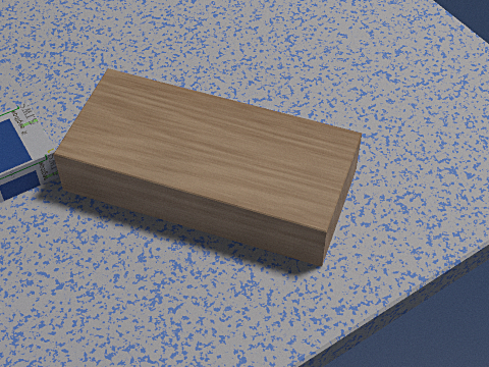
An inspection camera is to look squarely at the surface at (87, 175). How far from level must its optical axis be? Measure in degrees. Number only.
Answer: 0
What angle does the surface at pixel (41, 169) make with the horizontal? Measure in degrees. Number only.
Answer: 90
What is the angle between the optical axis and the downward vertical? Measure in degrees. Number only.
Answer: 38
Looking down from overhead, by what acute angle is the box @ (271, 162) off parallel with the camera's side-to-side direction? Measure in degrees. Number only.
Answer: 19
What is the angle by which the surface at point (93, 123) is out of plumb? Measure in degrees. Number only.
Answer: 90
